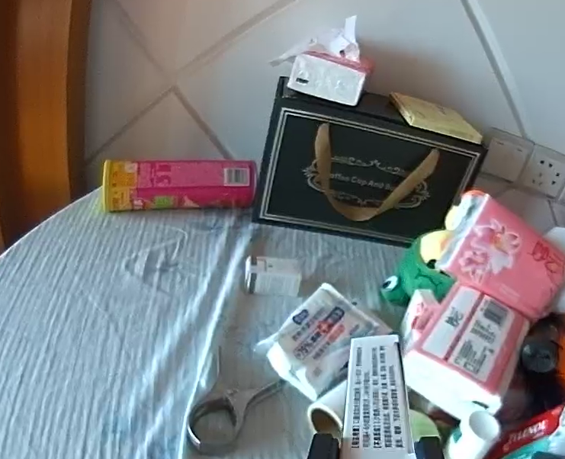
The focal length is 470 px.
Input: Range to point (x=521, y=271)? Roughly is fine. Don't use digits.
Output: Forty-two centimetres.
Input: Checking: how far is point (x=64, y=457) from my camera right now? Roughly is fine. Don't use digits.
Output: Thirty-three centimetres.
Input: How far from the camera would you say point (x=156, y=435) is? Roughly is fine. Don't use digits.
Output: Thirty-six centimetres.
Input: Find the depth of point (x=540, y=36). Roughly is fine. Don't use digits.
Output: Fifty-nine centimetres.
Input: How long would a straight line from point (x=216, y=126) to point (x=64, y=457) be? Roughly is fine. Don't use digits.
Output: Fifty-three centimetres.
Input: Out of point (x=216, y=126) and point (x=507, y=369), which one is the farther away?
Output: Point (x=216, y=126).
